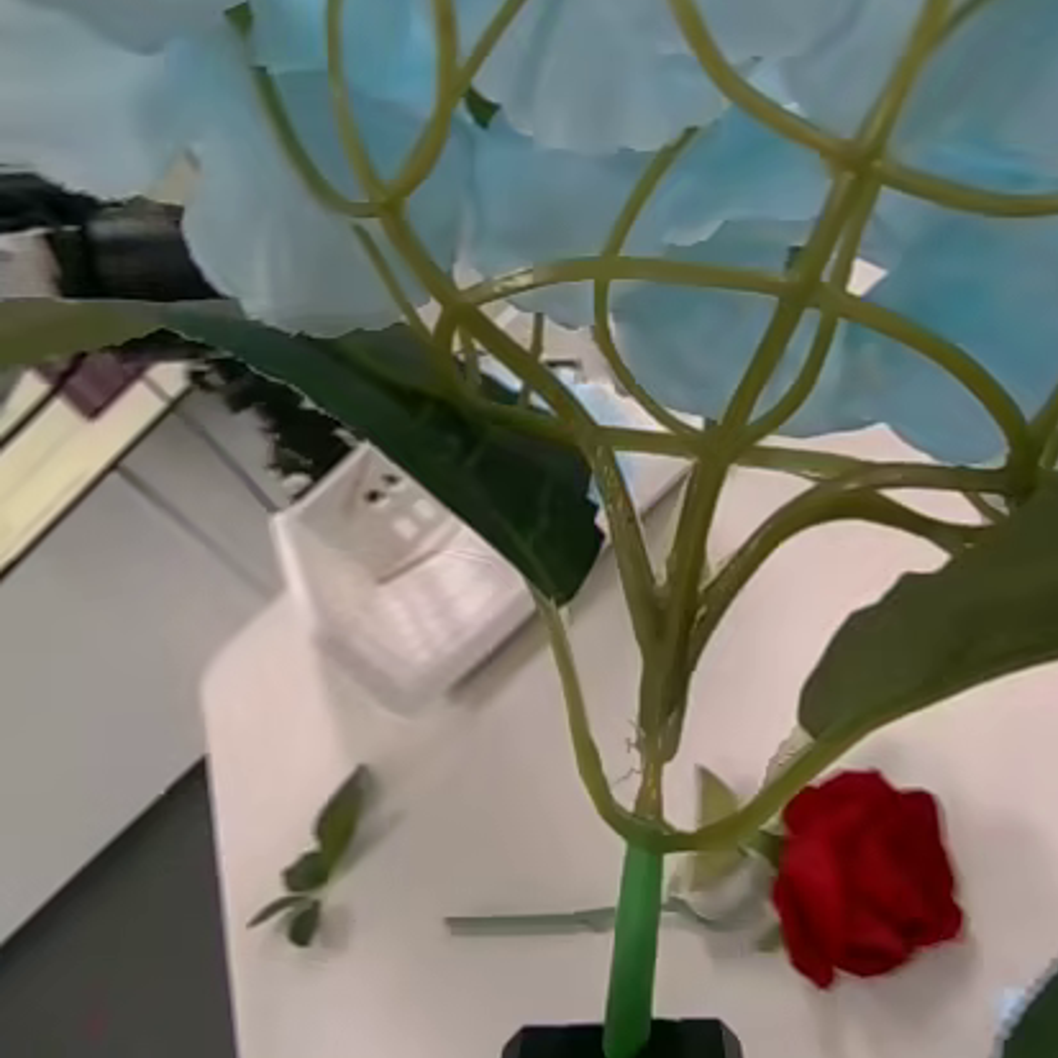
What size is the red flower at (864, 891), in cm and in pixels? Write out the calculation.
Actual span ≈ 8.2 cm
Edges: (835, 775), (885, 974)
Span in pixels = √((885 − 835)² + (974 − 775)²) = 205 px
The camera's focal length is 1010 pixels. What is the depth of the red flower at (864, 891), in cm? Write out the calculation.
Distance from the camera = focal length × actual span / span in pixels = 1010 × 8.2 / 205 = 40.4 cm
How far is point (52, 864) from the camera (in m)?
2.619
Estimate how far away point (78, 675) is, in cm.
244.2
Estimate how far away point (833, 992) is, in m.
0.428
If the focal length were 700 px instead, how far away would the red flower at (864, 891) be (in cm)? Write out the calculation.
Distance from the camera = focal length × actual span / span in pixels = 700 × 8.2 / 205 = 28.0 cm
